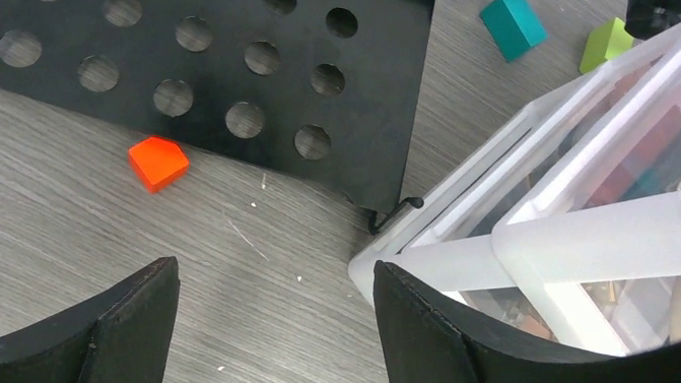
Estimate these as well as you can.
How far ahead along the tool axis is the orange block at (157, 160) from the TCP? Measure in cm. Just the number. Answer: 10.3
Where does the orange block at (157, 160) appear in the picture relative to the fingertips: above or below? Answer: above
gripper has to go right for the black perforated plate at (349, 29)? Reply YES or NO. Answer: YES
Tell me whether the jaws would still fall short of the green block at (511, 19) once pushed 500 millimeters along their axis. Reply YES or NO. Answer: NO
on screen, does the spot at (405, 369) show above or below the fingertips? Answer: below
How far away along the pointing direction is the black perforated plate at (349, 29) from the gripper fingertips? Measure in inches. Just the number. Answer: 8.1
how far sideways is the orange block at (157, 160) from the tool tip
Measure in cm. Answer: 6.7 to the left
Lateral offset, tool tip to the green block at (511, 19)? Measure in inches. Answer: 7.4 to the right
